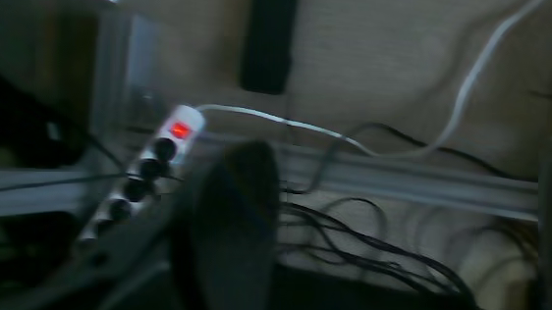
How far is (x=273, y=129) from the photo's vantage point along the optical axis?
96.3cm

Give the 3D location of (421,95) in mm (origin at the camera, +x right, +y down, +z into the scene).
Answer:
(243, -101, 879)

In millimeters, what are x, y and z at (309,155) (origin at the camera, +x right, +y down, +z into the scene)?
(62, 2, 943)

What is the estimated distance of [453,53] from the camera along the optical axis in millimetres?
862

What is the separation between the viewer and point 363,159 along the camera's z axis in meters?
0.91

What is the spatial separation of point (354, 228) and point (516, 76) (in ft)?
1.24

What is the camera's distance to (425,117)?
87.6 cm

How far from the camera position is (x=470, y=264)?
0.85 m

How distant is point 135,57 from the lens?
0.99m

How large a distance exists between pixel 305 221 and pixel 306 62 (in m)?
0.27

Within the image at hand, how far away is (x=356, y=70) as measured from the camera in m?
0.92

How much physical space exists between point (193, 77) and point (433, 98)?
419 mm

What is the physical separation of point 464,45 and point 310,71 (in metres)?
0.26

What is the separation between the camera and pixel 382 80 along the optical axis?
0.90 metres

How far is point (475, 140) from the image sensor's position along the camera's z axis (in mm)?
843

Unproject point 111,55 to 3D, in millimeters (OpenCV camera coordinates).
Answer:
(-239, -150, 942)

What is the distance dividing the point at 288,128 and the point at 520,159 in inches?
15.69
